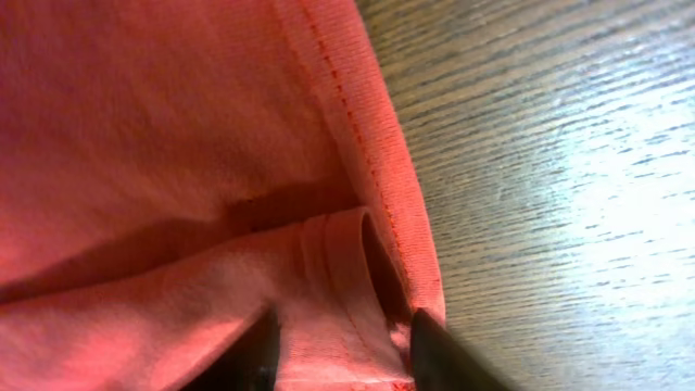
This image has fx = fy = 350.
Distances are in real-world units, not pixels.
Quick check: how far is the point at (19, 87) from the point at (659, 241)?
0.156 metres.
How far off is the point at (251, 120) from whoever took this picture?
0.078 metres.
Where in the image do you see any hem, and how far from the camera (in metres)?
(389, 154), 0.078 metres
